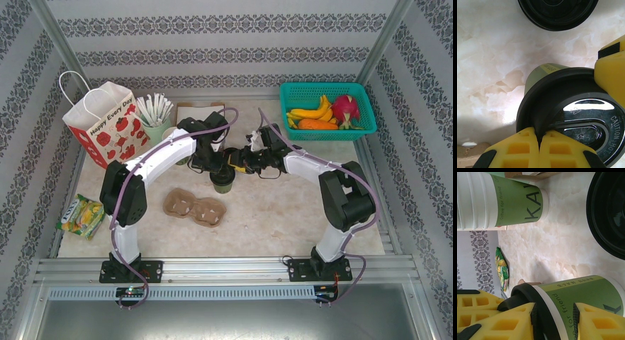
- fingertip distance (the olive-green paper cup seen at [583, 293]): 4.2 centimetres.
